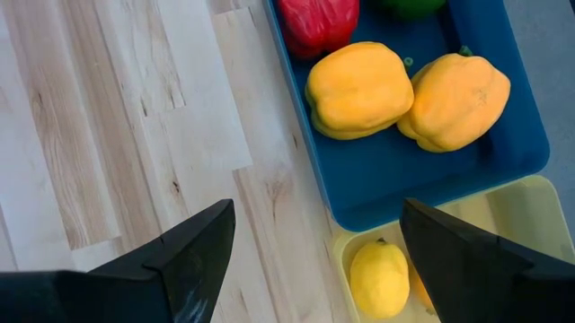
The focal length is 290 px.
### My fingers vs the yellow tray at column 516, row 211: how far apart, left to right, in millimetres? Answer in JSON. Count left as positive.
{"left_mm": -200}

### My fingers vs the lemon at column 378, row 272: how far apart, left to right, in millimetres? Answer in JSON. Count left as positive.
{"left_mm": -60}

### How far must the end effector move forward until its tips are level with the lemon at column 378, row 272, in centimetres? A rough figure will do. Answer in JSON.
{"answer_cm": 10}

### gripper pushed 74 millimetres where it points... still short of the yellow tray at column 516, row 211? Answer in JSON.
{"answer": true}

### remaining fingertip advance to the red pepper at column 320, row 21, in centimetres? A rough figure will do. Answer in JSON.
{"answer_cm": 15}

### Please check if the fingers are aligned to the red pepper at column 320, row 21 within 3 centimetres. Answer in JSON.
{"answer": false}

